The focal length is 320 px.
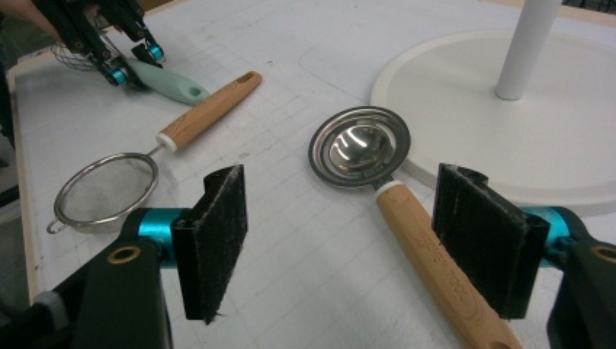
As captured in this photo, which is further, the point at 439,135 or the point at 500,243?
the point at 439,135

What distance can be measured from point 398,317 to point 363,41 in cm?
29.2

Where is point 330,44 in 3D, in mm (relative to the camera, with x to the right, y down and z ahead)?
(25, -147, 358)

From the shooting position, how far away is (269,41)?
0.388 m

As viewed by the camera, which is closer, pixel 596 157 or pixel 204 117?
pixel 596 157

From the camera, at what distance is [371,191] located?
8.43 inches

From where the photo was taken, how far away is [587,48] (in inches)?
10.19

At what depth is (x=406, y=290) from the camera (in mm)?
168

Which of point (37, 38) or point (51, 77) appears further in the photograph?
point (37, 38)

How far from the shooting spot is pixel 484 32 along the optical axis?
30.0 centimetres

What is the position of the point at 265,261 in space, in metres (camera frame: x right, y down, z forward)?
(-0.026, 0.053, 0.193)

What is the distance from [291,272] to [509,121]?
182 mm

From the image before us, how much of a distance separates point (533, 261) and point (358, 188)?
0.138 metres

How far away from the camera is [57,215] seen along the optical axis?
206 millimetres

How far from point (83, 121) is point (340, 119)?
279mm

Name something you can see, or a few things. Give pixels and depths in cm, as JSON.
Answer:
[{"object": "wooden-handled steel scoop", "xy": [385, 182], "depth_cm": 20.1}]

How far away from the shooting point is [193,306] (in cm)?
7.2

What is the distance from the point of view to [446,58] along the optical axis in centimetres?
28.4
